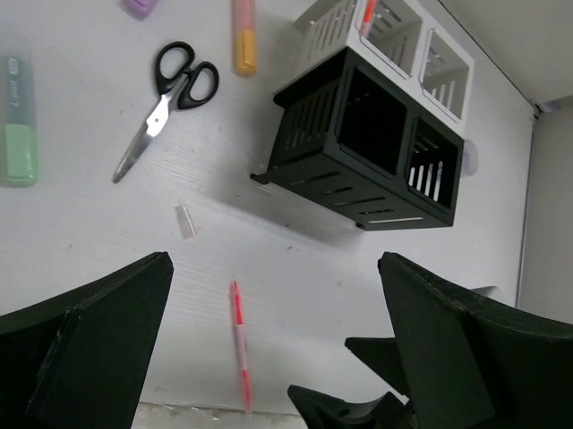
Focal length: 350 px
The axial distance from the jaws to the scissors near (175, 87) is 237 mm.
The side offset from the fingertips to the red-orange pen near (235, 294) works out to 50 mm left.
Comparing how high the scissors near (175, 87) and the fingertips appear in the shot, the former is higher.
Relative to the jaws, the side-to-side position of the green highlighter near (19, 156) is 199 mm left.
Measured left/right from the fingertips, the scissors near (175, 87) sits 105 mm left.
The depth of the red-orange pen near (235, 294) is 370 mm.
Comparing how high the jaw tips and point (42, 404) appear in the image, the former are higher.
